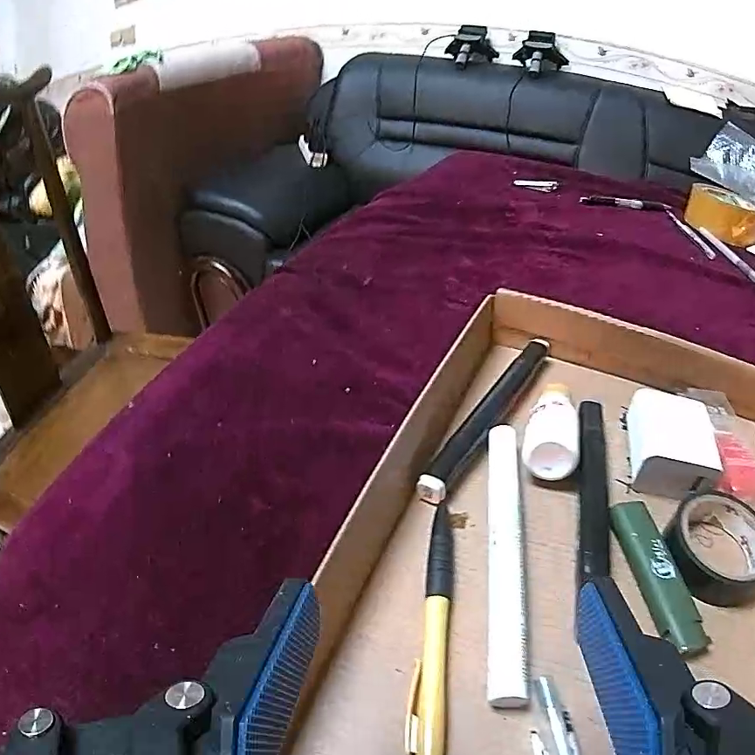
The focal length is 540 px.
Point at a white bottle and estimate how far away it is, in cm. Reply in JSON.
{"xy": [550, 432], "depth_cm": 24.9}
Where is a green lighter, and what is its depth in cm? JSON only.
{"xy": [659, 576], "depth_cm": 21.2}
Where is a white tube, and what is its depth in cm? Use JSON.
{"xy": [506, 563], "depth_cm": 21.3}
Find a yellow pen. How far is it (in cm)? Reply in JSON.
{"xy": [434, 650], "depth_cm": 19.1}
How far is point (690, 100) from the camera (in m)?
1.201
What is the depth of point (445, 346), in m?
0.339
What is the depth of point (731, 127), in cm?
114.5
